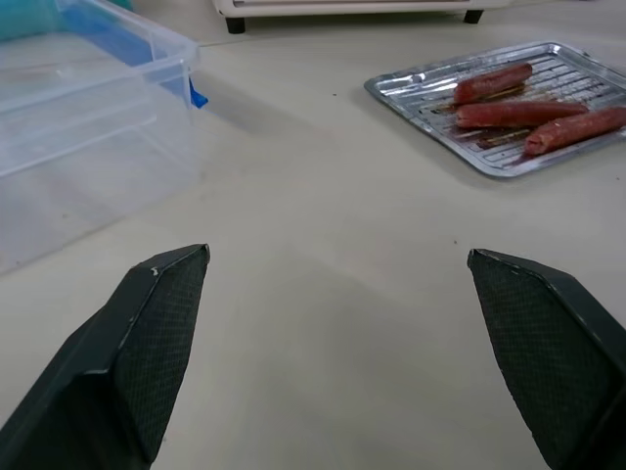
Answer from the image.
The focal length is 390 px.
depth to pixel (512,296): 3.2 in
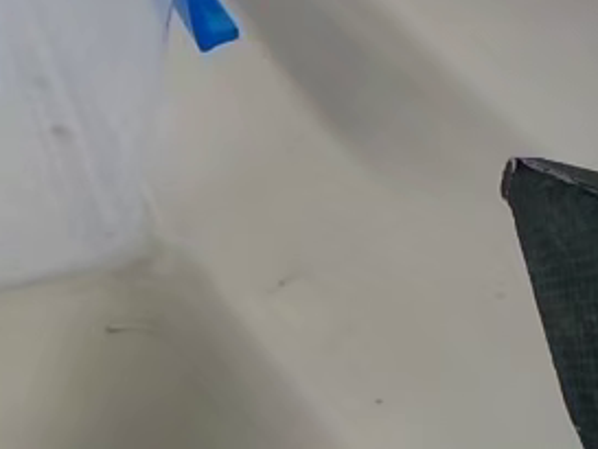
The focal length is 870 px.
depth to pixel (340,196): 6.5 in
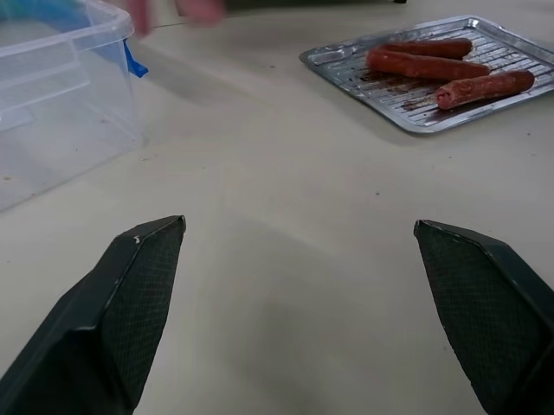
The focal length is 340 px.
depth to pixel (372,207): 6.4 in
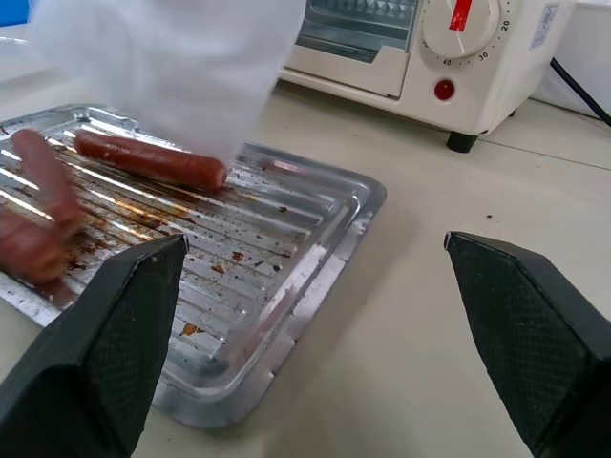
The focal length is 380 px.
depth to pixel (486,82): 8.7 in
